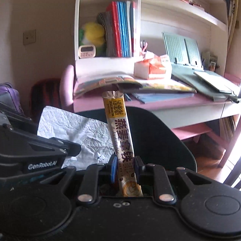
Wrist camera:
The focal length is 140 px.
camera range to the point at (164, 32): 74 cm
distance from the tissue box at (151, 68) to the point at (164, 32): 53 cm
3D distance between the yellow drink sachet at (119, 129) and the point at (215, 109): 47 cm
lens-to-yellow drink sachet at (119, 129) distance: 13 cm
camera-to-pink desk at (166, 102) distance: 35 cm
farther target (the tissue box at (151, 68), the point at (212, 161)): the point at (212, 161)
